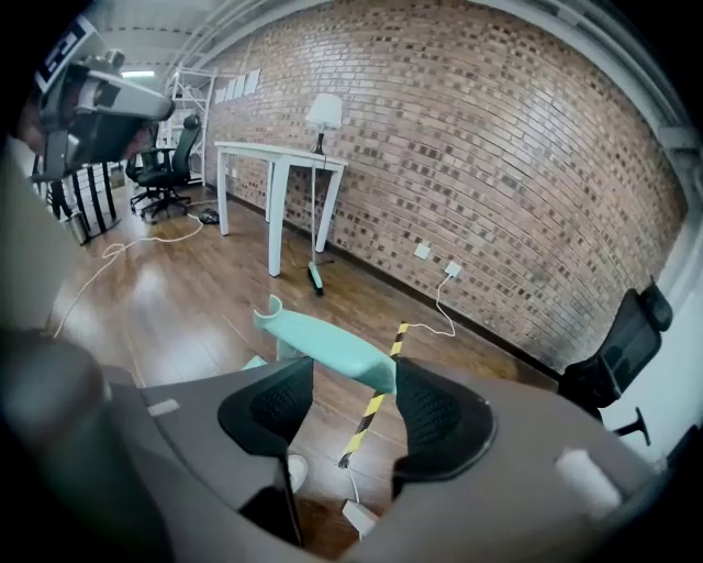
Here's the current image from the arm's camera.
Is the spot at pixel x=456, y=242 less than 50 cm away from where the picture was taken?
No.
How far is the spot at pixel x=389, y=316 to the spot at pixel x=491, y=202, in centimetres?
97.8 cm.
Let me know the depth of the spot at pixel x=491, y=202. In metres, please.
0.791 m.
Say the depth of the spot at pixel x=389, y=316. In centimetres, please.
107.9 cm.
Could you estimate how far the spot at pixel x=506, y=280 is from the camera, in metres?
0.923 m.
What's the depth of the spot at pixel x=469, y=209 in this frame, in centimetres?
87.2 cm.
